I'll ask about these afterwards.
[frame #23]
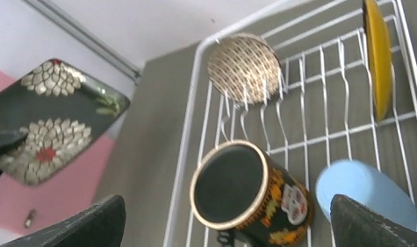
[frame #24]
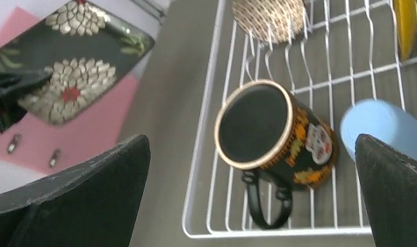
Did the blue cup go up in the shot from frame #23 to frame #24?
yes

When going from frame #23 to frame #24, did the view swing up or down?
down

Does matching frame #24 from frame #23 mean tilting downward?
yes

